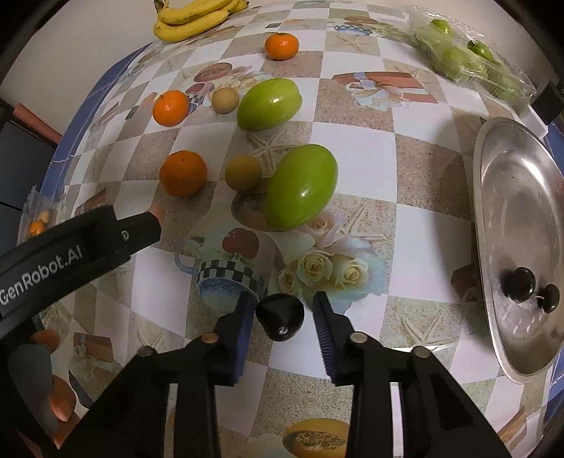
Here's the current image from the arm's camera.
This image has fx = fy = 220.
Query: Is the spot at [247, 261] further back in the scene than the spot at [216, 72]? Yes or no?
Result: No
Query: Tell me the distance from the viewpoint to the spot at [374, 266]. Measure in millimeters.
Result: Roughly 125 mm from the viewpoint.
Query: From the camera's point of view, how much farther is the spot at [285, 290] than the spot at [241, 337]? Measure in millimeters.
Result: Depth difference is 49 mm.
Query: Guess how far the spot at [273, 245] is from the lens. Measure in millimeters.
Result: Roughly 139 mm.
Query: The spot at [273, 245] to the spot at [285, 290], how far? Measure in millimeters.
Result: It's about 29 mm.
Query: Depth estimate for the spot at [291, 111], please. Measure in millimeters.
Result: About 138 mm from the camera.
